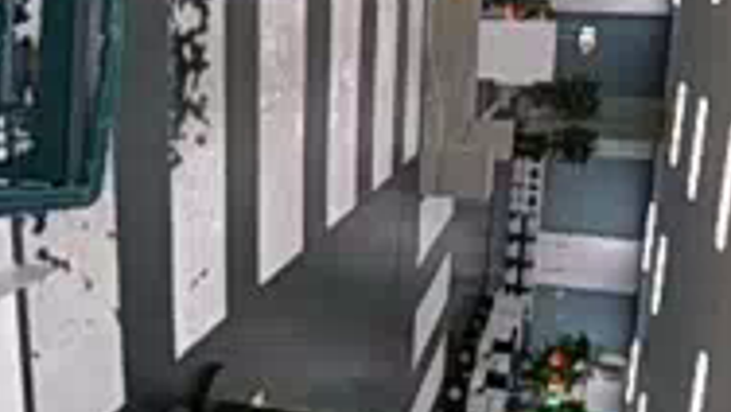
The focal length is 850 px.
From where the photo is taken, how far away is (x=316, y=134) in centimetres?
393.1

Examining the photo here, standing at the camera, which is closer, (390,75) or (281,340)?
(281,340)

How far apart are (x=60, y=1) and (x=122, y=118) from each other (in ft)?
6.09

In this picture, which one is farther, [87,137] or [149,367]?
[149,367]

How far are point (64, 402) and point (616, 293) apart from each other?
47.311ft

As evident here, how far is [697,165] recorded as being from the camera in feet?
34.27

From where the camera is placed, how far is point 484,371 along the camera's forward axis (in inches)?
399.56

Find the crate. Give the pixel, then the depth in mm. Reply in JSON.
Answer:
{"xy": [95, 9], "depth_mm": 469}

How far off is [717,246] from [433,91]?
12.274 feet

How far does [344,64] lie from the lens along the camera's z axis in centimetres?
431.7

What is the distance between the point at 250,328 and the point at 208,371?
15.56 inches

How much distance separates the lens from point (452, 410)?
9.31 meters

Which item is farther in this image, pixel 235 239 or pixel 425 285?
pixel 425 285

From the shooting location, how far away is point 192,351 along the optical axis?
2796 millimetres

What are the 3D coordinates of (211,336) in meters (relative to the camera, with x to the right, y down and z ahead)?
(-0.547, 0.462, 2.957)

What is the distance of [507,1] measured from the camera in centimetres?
961.6

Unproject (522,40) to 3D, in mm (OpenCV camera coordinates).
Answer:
(1572, -1668, 8628)

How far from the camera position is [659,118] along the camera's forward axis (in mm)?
14978
